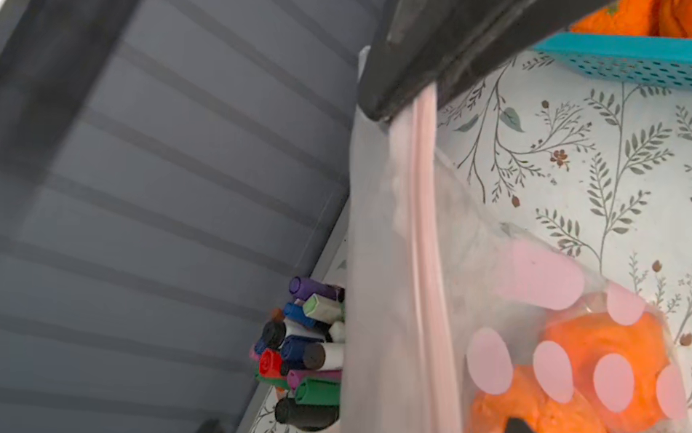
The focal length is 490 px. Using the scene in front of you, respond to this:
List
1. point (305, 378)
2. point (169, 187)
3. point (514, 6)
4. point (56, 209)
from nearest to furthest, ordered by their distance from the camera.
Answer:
point (514, 6) → point (305, 378) → point (56, 209) → point (169, 187)

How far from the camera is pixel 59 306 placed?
0.429 metres

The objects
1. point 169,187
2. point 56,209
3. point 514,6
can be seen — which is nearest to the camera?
point 514,6

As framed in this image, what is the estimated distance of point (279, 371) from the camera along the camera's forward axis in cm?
32.1

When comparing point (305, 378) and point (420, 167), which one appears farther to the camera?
point (305, 378)

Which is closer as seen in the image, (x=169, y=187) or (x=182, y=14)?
(x=182, y=14)

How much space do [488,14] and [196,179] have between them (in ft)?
1.341

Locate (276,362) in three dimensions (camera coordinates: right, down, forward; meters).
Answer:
(-0.044, 0.084, 0.322)

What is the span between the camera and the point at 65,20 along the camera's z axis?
1.191 feet

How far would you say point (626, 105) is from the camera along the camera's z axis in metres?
0.362

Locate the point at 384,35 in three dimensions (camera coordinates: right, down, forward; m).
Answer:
(0.009, -0.041, 0.115)

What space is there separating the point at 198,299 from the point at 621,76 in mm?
421

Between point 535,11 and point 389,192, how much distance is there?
45 millimetres

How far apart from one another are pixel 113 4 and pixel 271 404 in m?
0.383

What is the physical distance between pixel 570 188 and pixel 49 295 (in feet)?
1.411

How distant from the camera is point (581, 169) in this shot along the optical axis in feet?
1.226

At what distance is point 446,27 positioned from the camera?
9.5 cm

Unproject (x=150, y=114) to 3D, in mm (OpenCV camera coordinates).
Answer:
(-167, -84, 421)

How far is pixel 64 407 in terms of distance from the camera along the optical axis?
459 mm

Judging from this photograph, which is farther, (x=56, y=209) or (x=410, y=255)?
(x=56, y=209)

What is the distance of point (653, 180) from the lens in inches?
13.19

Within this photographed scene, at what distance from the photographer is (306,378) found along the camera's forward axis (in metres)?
0.305

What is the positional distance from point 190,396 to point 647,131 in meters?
0.483
